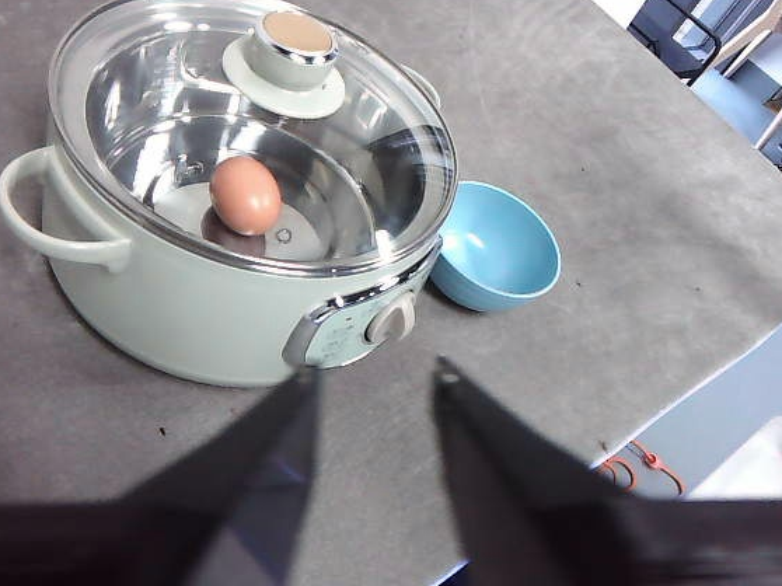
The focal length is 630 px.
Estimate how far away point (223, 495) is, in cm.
7.9
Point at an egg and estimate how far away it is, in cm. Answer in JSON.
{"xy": [244, 189], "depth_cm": 39.5}
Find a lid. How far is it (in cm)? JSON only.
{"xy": [175, 82], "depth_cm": 42.3}
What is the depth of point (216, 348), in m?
0.345
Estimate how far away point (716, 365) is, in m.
0.584
